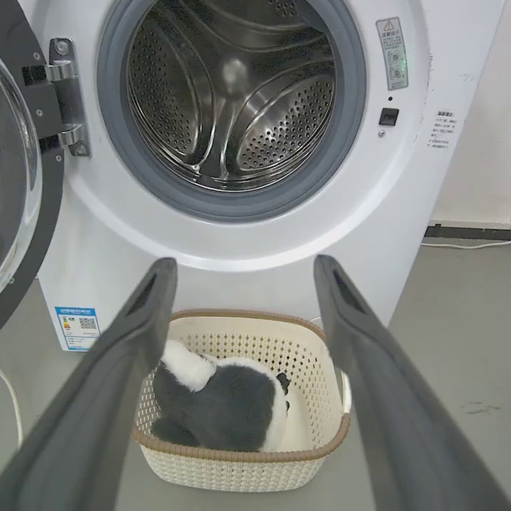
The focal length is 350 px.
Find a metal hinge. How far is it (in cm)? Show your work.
Pixel: (62, 73)
Endpoints: (56, 39), (74, 156)
Apparent size = sqrt((74 - 56)^2 + (156 - 39)^2) = 118 px
True size ≈ 14.0 cm
Distance = focal length * true size / apparent size = 350 * 14.0 / 118 = 41.5 cm
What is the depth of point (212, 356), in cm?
62.2
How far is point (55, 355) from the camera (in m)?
0.672
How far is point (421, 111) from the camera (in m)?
0.437
